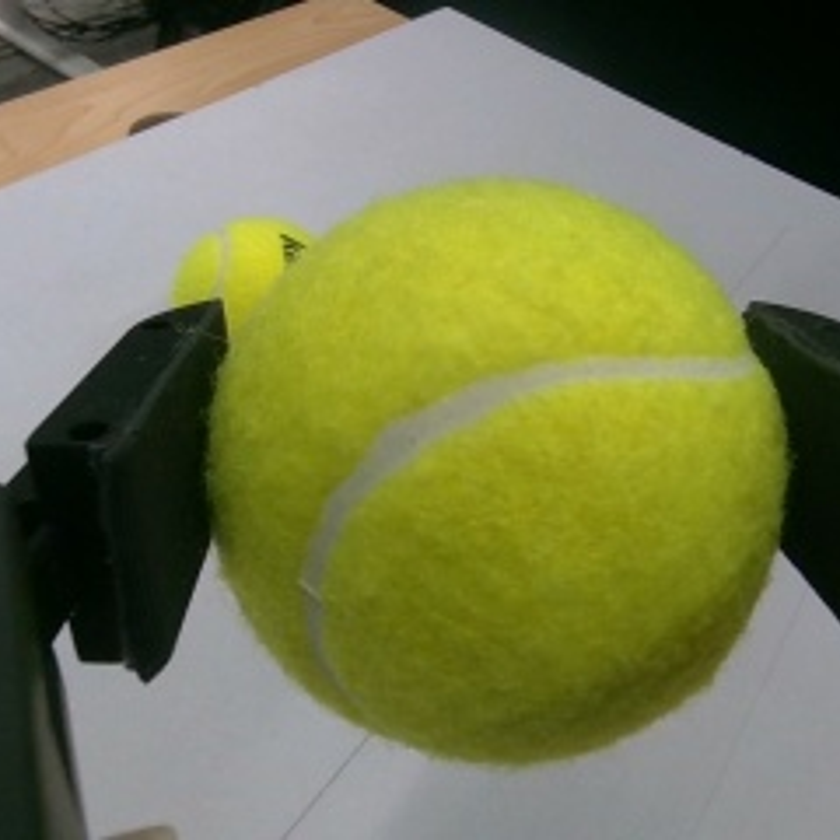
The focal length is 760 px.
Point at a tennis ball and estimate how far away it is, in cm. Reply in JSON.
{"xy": [498, 446], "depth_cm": 7.3}
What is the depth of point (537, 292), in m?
0.077
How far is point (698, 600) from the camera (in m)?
0.079
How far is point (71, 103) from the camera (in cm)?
46.0
